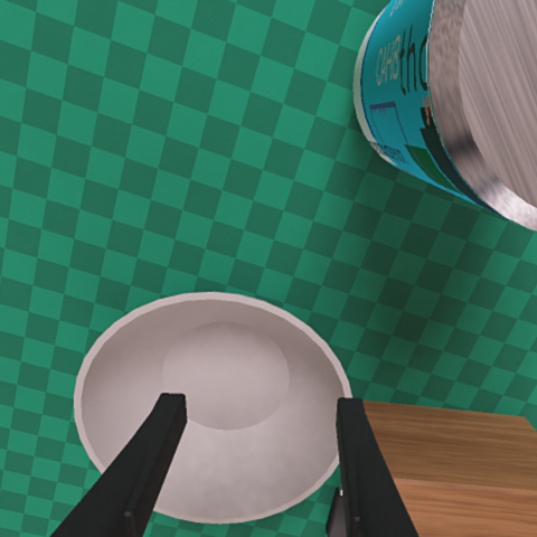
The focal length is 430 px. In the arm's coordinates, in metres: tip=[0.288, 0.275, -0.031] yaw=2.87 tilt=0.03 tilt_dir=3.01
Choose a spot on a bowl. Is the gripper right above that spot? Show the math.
Bowl: pixel (233, 402)
Where the gripper would land: (271, 312)
Error right in the image ≈ -0.020 m
Error up in the image ≈ -0.059 m
Image right, in the arm's axes = (cos(yaw), sin(yaw)) = (cos(2.87), sin(2.87)) = (-0.963, 0.268)
Image up, in the arm's axes = (-sin(yaw), cos(yaw)) = (-0.268, -0.963)
Move = error right · image right + error up · image up = -0.020 · (-0.963, 0.268) + (-0.059) · (-0.268, -0.963) = (0.035, 0.051) m
New position = tip + move = (0.288, 0.275) + (0.035, 0.051) = (0.323, 0.326) m
Length of the move = √(0.035² + 0.051²) = 0.062 m
Lined up (within 0.02 m)? 0.062 ≥ 0.02, so no
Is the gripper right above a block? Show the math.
Block: pixel (473, 472)
Where the gripper would land: (271, 312)
Error right in the image ≈ 0.089 m
Error up in the image ≈ -0.065 m
Image right, in the arm's axes = (cos(yaw), sin(yaw)) = (cos(2.87), sin(2.87)) = (-0.963, 0.268)
Image up, in the arm's axes = (-sin(yaw), cos(yaw)) = (-0.268, -0.963)
Move = error right · image right + error up · image up = 0.089 · (-0.963, 0.268) + (-0.065) · (-0.268, -0.963) = (-0.068, 0.086) m
New position = tip + move = (0.288, 0.275) + (-0.068, 0.086) = (0.220, 0.361) m
Length of the move = √((-0.068)² + 0.086²) = 0.110 m
Lined up (within 0.02 m)? 0.110 ≥ 0.02, so no
